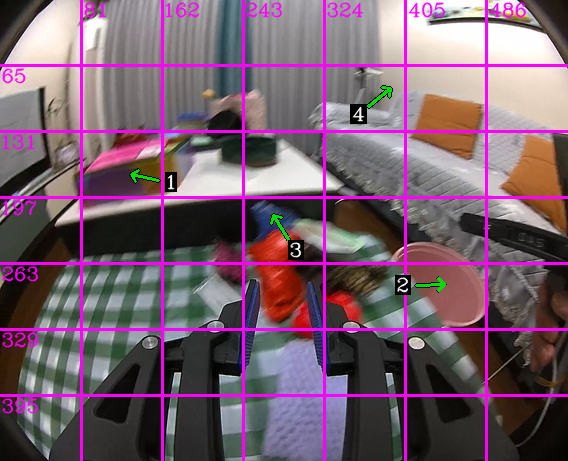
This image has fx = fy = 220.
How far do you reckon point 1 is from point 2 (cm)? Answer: ~73.1 centimeters
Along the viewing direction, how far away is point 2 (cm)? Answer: ~44.1 centimeters
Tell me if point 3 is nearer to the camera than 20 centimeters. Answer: no
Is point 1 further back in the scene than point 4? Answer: no
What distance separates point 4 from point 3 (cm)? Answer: ~228.3 centimeters
